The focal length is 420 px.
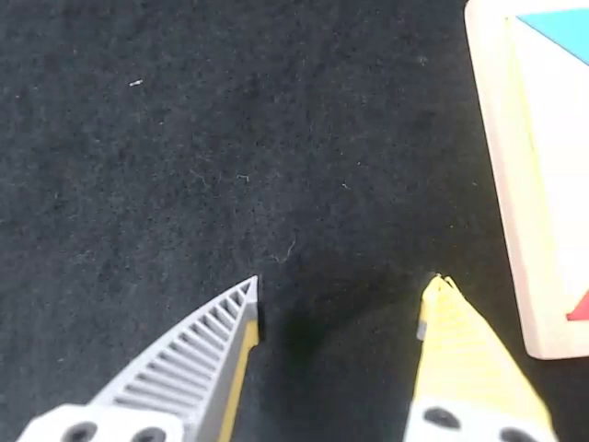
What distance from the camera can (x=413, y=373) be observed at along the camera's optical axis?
13.2 centimetres

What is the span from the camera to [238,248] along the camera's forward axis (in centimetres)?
14.0

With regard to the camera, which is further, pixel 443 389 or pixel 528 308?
pixel 528 308

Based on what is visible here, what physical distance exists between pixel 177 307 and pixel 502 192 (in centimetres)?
11.1

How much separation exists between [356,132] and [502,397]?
0.296 feet

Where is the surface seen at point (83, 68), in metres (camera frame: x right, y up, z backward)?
(-0.072, 0.053, -0.150)

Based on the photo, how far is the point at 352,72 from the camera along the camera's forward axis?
14.5cm

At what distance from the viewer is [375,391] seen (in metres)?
0.13

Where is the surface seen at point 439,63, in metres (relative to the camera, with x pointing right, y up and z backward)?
(0.053, 0.052, -0.144)

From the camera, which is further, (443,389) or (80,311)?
(80,311)

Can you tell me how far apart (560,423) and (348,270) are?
0.08m

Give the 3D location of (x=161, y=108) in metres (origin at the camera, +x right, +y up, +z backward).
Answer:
(-0.043, 0.038, -0.147)

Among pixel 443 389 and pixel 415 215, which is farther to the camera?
pixel 415 215

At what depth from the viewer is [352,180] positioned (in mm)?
141

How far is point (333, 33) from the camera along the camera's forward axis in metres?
0.15

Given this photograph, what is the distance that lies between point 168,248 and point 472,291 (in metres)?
0.10

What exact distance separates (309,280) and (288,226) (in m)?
0.02

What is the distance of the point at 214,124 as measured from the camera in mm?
145

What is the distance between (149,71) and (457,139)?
0.358ft

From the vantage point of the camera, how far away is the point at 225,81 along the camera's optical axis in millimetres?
147

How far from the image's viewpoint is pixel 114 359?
138mm
